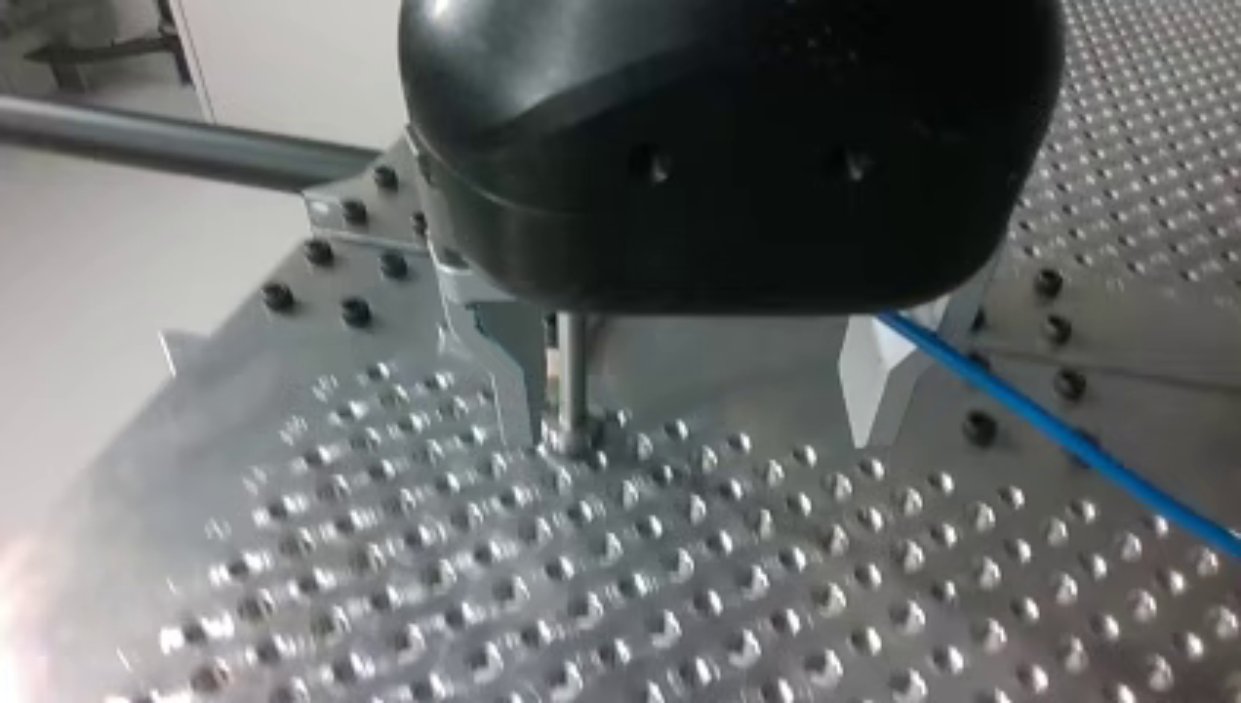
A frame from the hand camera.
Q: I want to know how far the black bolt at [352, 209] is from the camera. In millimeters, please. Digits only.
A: 366
